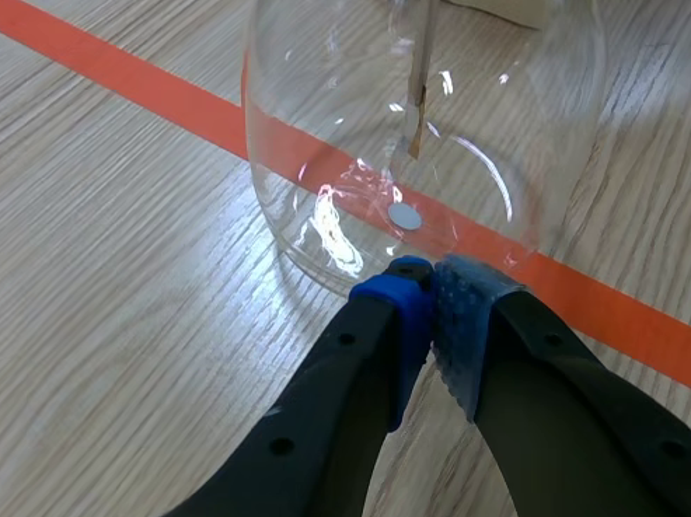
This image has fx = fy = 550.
> Give me the range from the camera to the spot at (687, 227). I need it in cm. Format: JSON
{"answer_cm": 18.2}
> Estimate the distance that separates the spot at (387, 492) and the spot at (168, 262). I need it in cm. Format: JSON
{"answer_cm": 9.8}
> Depth of the spot at (432, 369) from the viewer? I need it in cm. Format: JSON
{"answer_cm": 15.9}
